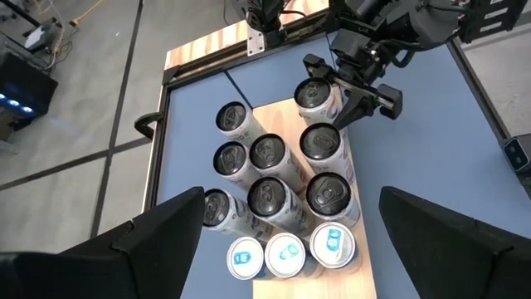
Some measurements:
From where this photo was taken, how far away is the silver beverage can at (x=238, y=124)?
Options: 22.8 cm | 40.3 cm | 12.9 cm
40.3 cm

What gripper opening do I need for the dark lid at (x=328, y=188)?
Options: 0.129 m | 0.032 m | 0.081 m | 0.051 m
0.051 m

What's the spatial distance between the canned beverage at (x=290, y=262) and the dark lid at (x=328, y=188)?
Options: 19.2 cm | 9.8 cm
9.8 cm

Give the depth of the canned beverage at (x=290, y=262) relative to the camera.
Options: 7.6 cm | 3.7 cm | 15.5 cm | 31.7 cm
31.7 cm

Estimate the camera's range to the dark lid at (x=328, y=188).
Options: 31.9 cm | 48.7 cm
31.9 cm

